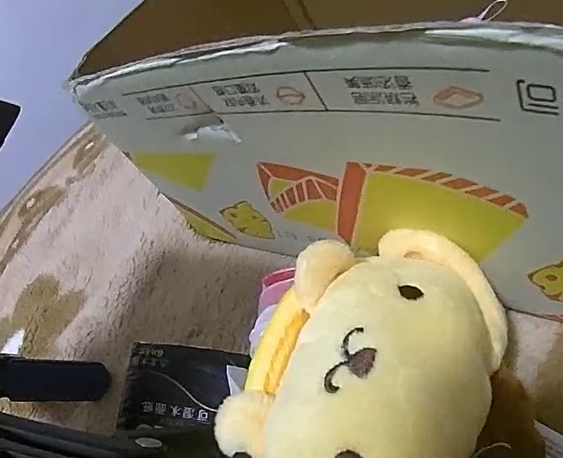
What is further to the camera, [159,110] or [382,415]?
[159,110]

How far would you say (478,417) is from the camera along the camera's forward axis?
10.7 centimetres

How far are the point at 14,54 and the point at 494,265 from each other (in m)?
1.220

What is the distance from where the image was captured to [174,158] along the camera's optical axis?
185mm

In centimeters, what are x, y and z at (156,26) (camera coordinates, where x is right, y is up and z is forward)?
(-5.8, 9.3, 20.7)

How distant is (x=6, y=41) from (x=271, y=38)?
3.892 ft

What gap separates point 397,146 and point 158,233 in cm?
18.8

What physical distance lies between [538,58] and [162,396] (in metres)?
0.159

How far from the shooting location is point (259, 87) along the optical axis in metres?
0.122

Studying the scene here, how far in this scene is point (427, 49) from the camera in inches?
3.39

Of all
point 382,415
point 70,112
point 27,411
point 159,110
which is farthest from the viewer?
point 70,112

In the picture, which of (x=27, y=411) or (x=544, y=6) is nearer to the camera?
(x=544, y=6)

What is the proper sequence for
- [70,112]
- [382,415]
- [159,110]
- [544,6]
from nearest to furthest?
1. [382,415]
2. [159,110]
3. [544,6]
4. [70,112]

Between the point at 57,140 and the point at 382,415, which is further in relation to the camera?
the point at 57,140

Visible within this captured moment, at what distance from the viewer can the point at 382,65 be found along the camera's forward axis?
9.6 centimetres

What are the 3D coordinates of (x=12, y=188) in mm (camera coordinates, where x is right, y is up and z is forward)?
(-683, 134, 1132)

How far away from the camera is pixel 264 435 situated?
0.110 m

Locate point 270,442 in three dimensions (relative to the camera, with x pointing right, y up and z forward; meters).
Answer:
(-0.003, -0.048, 0.105)

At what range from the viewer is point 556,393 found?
131mm

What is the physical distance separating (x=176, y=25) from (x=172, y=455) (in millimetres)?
181

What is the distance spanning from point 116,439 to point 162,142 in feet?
0.337

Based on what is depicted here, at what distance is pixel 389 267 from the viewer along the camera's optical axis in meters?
0.131

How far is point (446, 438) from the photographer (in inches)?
3.90
